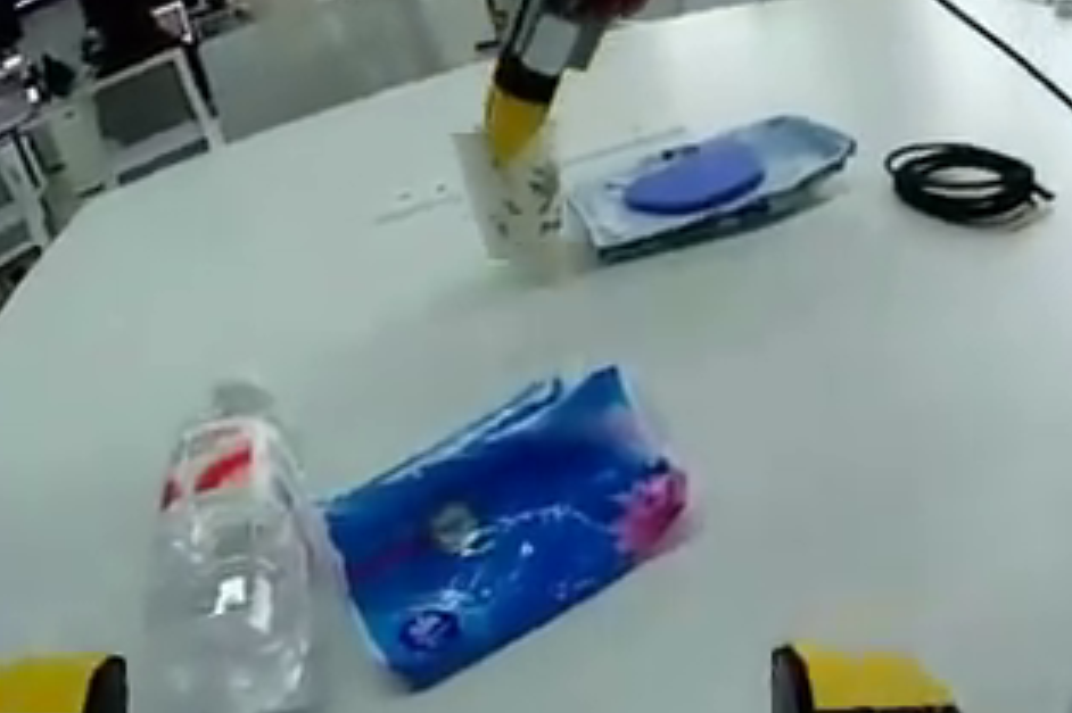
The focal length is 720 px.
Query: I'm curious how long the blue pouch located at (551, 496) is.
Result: 127 mm
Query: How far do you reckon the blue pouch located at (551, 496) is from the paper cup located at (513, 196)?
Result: 208 mm
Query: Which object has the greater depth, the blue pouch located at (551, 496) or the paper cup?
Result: The paper cup
